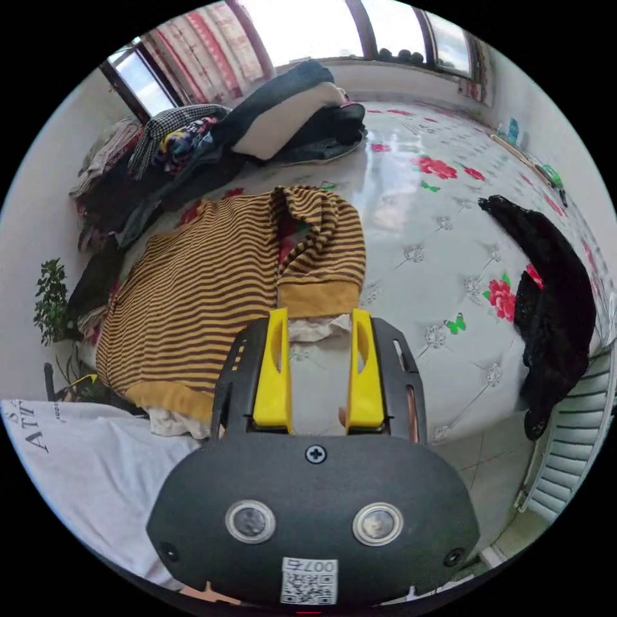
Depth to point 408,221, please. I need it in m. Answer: That's 0.340 meters.
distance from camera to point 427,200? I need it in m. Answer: Around 0.350 meters.
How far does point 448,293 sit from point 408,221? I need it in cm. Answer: Best guess: 18.5 centimeters.
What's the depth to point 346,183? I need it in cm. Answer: Depth: 42.3 centimeters.
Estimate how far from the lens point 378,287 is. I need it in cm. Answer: Approximately 30.9 centimeters.
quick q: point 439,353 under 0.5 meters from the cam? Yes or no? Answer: Yes
